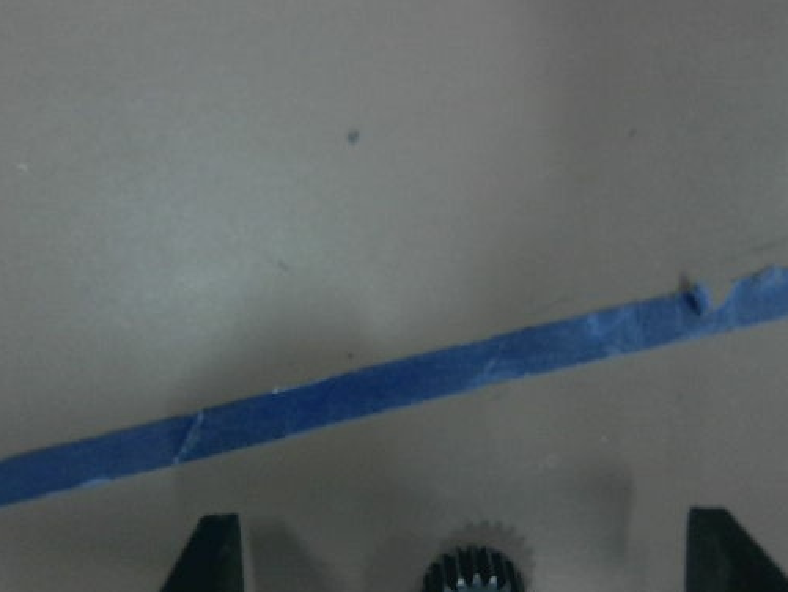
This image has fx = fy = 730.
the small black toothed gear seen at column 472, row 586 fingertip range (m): 0.016
